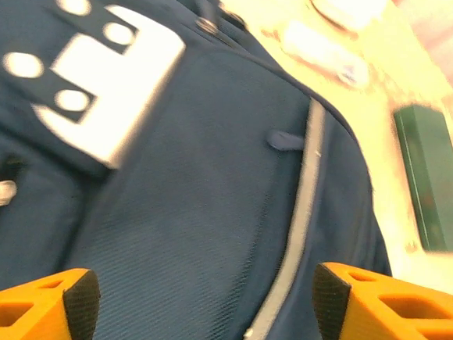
Which way should the wrist camera pan, left or right, to push the bag at <136, 145> out of the image soonest?
[a] left
[b] right
Answer: b
Which side edge, right or left, could the bag at <136, 145> reach only after the longer sideways trip?
[a] right
[b] left
Answer: a
